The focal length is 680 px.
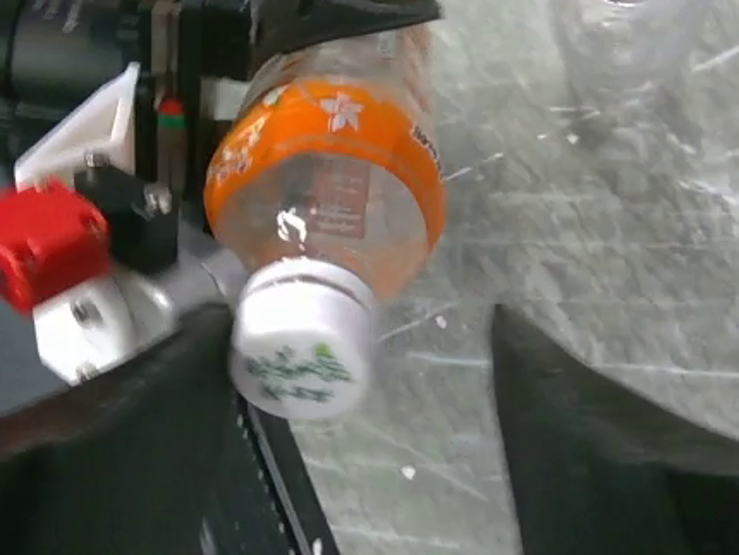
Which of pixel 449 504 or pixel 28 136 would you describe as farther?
pixel 449 504

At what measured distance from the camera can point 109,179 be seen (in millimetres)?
133

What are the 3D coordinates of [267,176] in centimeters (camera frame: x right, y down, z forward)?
(-2.3, -2.3, 15.4)

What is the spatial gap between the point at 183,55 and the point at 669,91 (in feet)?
1.047

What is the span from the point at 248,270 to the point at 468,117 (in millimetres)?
298

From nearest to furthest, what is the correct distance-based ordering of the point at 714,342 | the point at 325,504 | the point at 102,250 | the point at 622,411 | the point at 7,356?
the point at 622,411 < the point at 102,250 < the point at 714,342 < the point at 325,504 < the point at 7,356

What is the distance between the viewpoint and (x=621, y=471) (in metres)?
0.067

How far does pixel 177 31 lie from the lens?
0.157m

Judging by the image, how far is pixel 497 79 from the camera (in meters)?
0.416

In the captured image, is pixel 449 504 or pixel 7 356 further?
pixel 7 356

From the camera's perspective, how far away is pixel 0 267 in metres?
0.115

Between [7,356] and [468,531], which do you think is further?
[7,356]

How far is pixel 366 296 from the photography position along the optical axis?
0.454 ft

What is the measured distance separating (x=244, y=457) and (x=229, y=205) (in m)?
0.384

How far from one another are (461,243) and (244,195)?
29.3cm

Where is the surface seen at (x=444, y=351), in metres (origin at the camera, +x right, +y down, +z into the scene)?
(0.049, 0.048, 0.447)

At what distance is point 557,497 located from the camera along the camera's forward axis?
0.094 m

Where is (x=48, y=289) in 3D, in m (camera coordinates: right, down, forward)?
(-0.057, 0.002, 0.121)

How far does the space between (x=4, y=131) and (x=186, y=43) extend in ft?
0.229

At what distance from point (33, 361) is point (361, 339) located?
0.513m

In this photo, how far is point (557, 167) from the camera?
410 millimetres

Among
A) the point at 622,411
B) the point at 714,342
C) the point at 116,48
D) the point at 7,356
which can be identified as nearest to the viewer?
the point at 622,411

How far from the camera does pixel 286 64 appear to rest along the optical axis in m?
0.183
